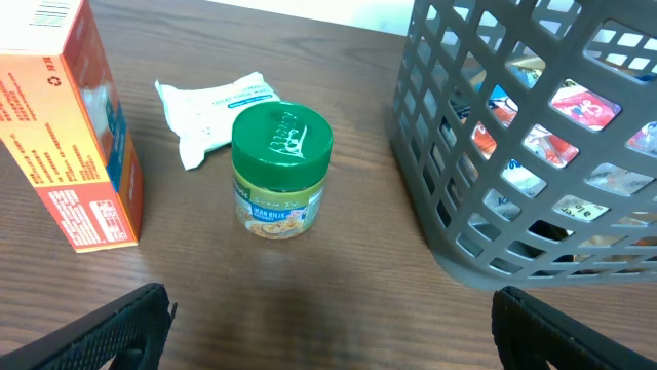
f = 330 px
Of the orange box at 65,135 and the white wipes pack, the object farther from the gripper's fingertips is the white wipes pack.
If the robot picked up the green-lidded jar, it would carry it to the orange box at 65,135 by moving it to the left in the frame.
